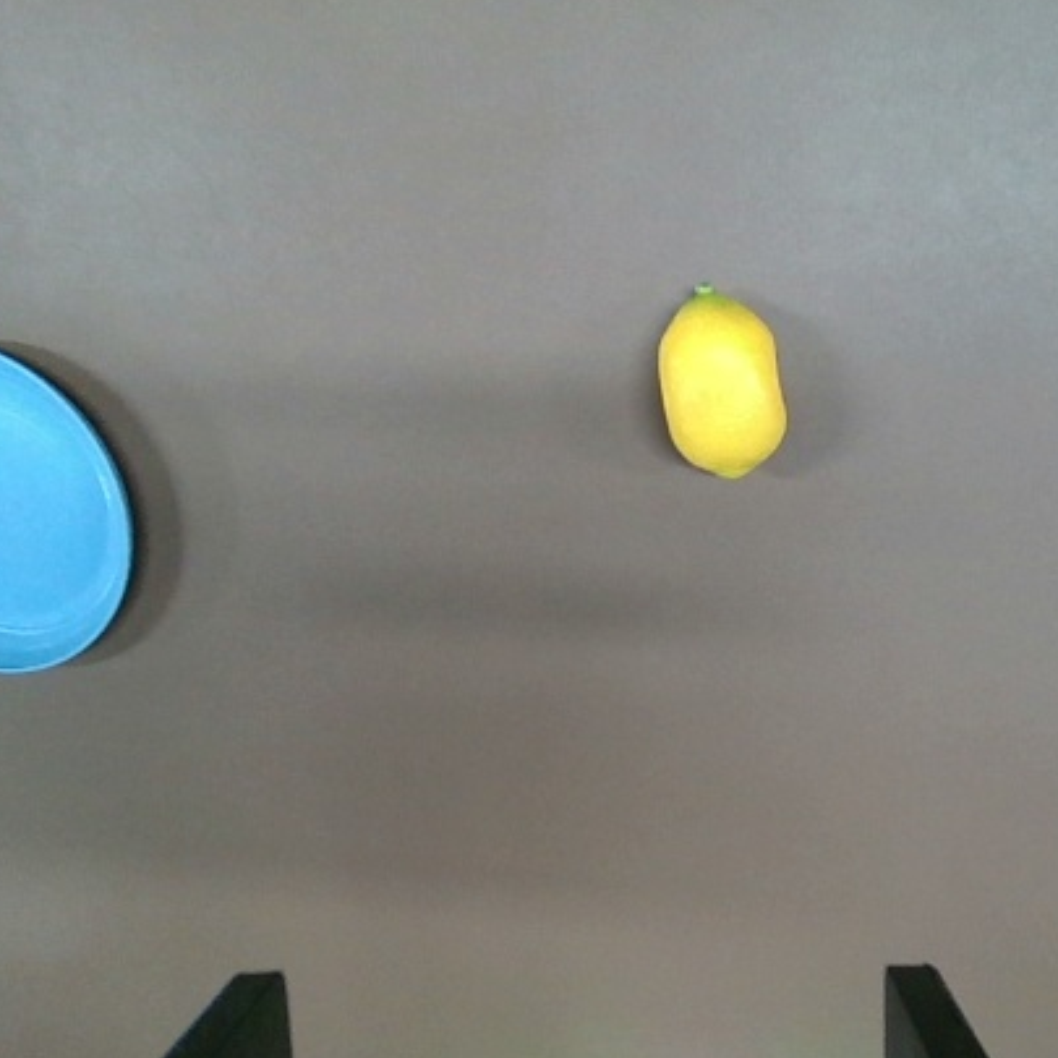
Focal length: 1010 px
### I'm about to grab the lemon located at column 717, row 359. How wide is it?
around 0.054m

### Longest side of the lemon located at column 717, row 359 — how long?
around 0.092m

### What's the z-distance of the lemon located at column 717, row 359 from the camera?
around 0.459m

